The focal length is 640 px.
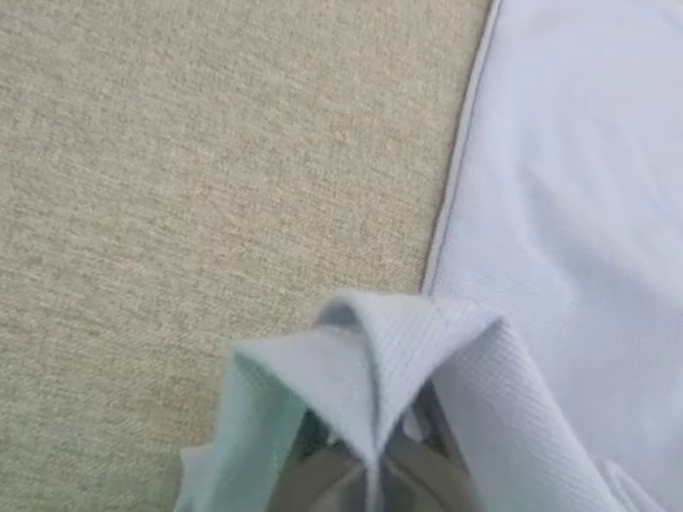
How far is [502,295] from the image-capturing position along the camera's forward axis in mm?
190

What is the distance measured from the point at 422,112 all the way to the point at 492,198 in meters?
0.04

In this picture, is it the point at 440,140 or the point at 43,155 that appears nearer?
the point at 43,155

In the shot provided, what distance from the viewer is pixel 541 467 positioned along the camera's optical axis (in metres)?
0.10

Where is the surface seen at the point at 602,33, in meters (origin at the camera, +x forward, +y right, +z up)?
(0.293, 0.118, 0.100)

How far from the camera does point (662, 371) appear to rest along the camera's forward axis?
0.20 meters

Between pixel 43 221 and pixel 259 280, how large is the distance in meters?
0.05

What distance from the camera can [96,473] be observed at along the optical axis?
12.6 centimetres

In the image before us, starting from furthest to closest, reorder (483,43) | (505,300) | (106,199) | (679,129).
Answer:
1. (679,129)
2. (483,43)
3. (505,300)
4. (106,199)

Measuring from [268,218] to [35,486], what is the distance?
0.08 metres

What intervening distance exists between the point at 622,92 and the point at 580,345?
135mm

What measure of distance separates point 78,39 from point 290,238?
2.81 inches

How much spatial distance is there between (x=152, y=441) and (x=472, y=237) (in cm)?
11.0

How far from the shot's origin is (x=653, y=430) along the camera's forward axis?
193 millimetres

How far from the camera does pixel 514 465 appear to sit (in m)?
0.10

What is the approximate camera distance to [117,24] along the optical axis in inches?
6.69

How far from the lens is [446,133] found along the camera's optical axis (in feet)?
0.69

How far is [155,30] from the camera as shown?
174 millimetres

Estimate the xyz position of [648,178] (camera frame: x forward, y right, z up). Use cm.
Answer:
(25.8, 12.4, 3.1)

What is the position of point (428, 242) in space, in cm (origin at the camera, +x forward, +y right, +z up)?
(18.8, 2.6, 0.4)

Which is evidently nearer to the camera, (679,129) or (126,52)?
(126,52)

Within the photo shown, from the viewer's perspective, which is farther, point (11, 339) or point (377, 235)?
point (377, 235)

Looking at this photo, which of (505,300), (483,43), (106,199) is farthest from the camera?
(483,43)
